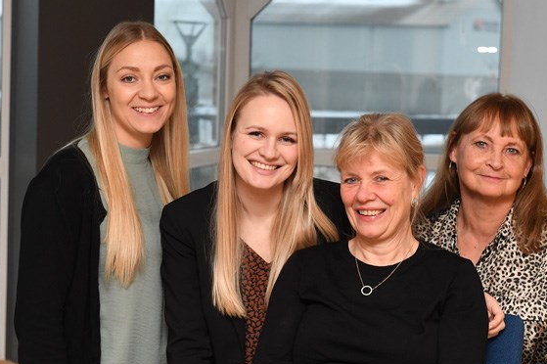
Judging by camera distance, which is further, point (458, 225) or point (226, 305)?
point (458, 225)

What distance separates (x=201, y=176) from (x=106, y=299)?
3.92 metres

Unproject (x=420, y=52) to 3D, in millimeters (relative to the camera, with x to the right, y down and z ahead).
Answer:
(978, -864, 6839)

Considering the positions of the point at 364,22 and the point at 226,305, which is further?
the point at 364,22

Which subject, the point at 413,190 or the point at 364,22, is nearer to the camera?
the point at 413,190

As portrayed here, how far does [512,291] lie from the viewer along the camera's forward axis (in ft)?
8.94

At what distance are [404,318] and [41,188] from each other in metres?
0.88

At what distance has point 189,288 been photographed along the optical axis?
8.13 feet

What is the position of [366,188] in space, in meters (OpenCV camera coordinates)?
(0.22, 0.01, 2.41)

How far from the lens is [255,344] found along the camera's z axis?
2477mm

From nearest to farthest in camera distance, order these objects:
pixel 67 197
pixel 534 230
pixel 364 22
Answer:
pixel 67 197 → pixel 534 230 → pixel 364 22

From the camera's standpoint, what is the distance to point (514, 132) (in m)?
2.76

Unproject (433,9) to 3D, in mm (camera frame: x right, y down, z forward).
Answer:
(1065, -1146, 6815)

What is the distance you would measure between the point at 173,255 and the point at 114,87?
0.44 m

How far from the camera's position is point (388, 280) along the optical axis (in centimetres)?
240

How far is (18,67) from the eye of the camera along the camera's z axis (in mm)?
5282

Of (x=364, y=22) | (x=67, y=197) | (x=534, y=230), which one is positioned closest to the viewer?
(x=67, y=197)

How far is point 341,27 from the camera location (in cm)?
680

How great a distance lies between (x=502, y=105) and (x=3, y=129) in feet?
10.8

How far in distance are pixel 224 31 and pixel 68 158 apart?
174 inches

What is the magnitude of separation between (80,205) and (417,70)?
15.7ft

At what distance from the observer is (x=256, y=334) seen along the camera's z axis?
2.49m

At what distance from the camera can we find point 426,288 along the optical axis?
237 cm
